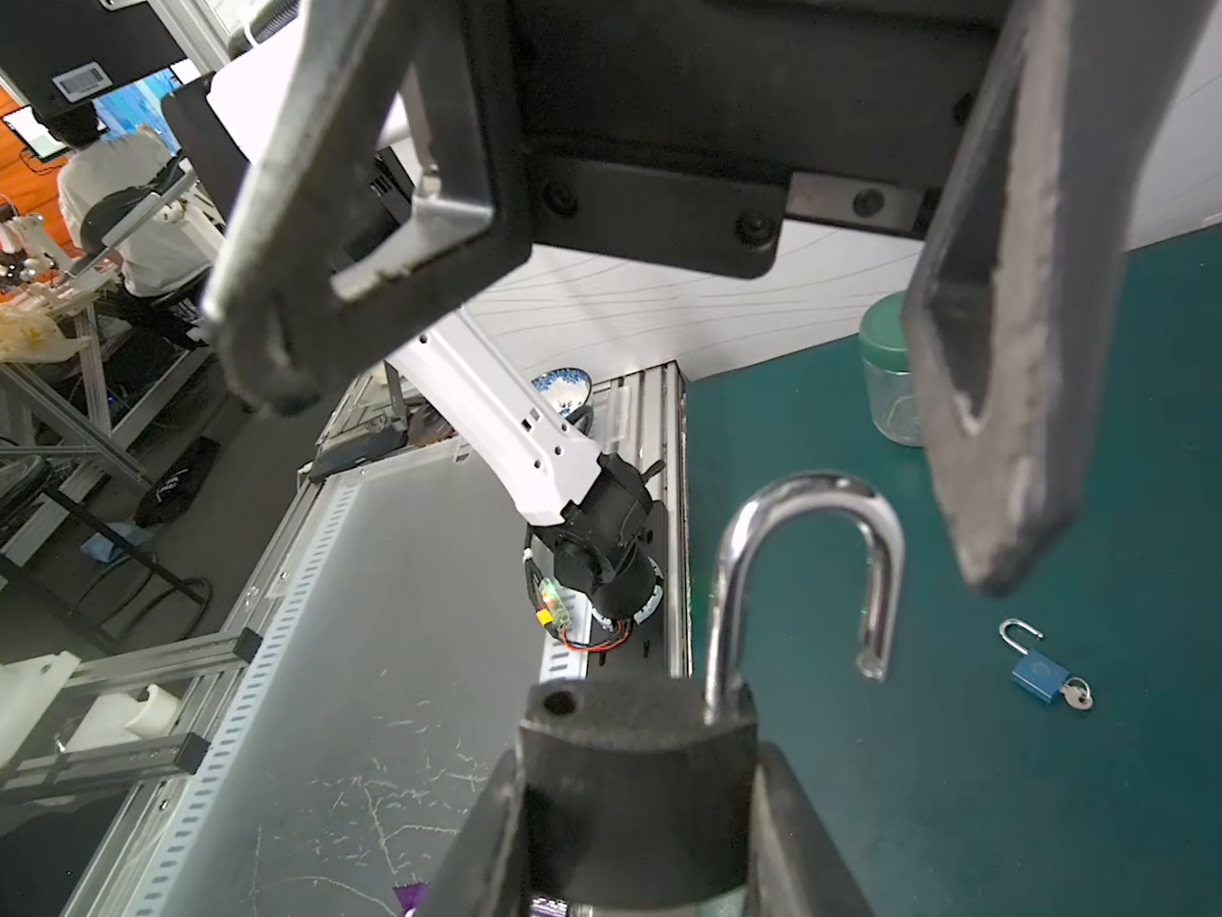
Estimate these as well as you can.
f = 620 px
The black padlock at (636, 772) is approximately 3 cm in width.
